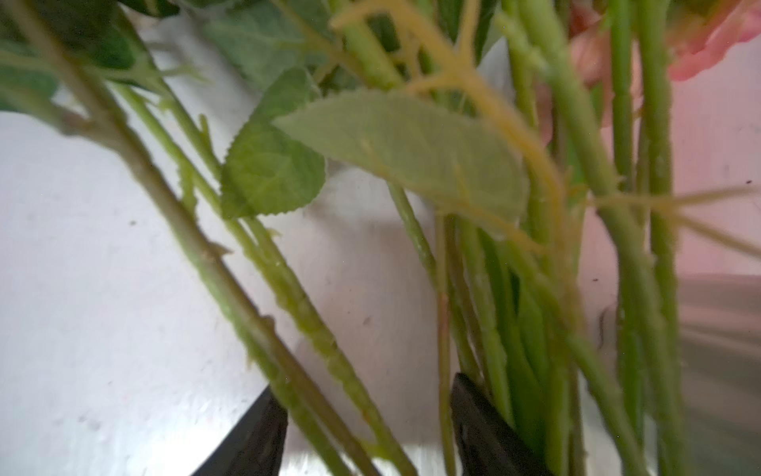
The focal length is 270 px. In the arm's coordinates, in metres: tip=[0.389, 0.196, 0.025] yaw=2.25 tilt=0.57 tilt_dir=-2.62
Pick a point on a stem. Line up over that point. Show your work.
Stem: at (445, 379)
Where the gripper would land: (367, 378)
Offset right in the picture ≈ 0.031 m
Offset up in the picture ≈ 0.000 m
Picture right, in the arm's axes = (cos(yaw), sin(yaw)) = (cos(2.25), sin(2.25)) = (-0.628, 0.778)
Picture up, in the arm's axes = (-sin(yaw), cos(yaw)) = (-0.778, -0.628)
Move = offset right · picture right + offset up · picture up = 0.031 · (-0.628, 0.778) + 0.000 · (-0.778, -0.628) = (-0.019, 0.024) m
New position = tip + move = (0.389, 0.196) + (-0.019, 0.024) = (0.370, 0.220) m
Length of the move = √((-0.019)² + 0.024²) = 0.031 m
Lined up already (within 0.02 m)? 0.031 ≥ 0.02, so no
